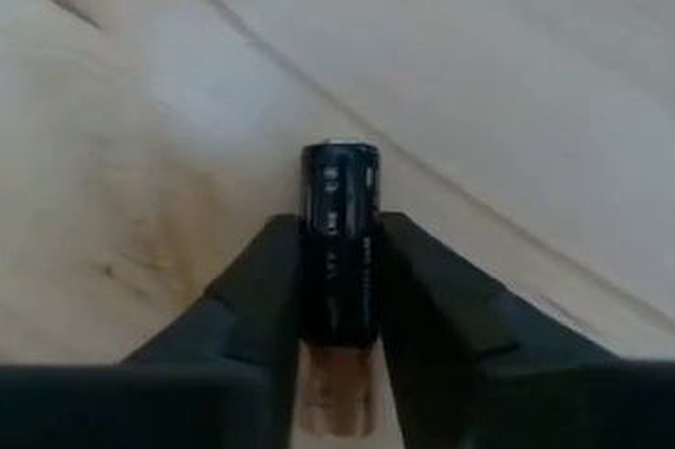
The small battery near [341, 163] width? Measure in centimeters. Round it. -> 1
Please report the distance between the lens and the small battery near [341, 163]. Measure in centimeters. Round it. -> 9
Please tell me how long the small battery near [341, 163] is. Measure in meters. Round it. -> 0.03
